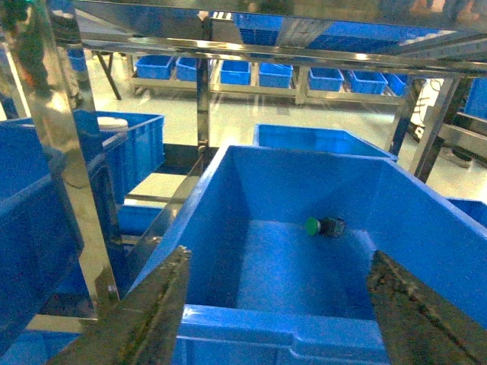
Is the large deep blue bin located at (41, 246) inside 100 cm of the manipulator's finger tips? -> yep
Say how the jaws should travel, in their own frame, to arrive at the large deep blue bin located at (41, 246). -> left 28.5 cm, down 19.6 cm, forward 23.2 cm
